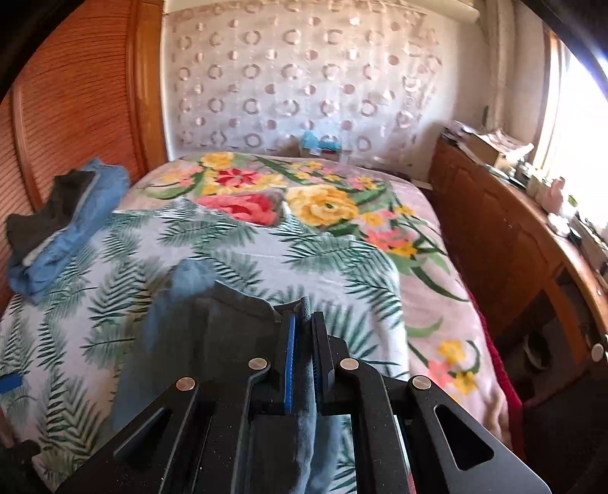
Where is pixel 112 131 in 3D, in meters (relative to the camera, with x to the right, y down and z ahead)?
(-0.911, -0.674, 0.825)

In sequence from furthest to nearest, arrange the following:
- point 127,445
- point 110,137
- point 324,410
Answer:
point 110,137 → point 324,410 → point 127,445

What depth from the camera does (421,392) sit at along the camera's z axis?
0.211 feet

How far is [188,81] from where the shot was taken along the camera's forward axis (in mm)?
1744

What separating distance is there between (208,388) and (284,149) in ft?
7.782

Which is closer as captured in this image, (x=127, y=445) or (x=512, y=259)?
(x=127, y=445)

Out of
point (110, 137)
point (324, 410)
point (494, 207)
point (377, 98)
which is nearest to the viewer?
point (324, 410)

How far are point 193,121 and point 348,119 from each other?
1507 mm

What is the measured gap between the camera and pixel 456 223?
1.553 m

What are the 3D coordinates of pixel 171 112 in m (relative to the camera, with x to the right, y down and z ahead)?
(-1.316, -1.626, 1.972)

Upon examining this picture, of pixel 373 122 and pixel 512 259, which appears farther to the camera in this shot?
pixel 373 122

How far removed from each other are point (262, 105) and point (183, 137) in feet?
3.034

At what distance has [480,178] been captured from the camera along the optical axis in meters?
1.268

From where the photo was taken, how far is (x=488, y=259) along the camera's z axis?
3.903 ft

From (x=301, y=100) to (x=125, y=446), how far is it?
234.8 cm

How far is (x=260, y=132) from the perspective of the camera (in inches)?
81.15

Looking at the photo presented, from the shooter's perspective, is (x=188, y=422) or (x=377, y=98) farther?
(x=377, y=98)

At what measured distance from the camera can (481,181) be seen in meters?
1.260

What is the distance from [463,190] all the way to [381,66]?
1251 mm

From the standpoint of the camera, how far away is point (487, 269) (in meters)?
1.186

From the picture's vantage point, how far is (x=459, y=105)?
155.0 centimetres

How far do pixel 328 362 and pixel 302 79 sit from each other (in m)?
2.314

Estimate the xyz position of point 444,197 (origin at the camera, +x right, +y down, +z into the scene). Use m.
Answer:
(1.195, -0.585, 1.738)
